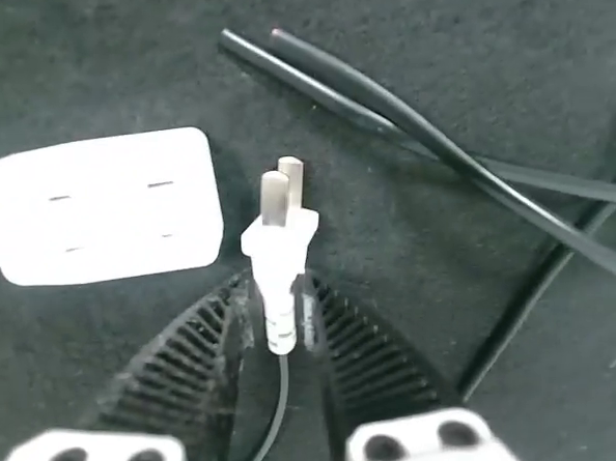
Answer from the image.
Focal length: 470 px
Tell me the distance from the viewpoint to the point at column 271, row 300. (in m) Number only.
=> 0.122
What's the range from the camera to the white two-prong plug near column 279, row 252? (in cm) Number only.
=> 11.3
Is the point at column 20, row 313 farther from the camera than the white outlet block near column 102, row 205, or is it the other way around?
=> point at column 20, row 313
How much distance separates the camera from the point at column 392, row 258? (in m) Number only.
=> 0.135
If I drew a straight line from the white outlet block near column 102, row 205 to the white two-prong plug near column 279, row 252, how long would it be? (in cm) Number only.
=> 4.1
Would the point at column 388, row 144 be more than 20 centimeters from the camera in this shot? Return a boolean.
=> False
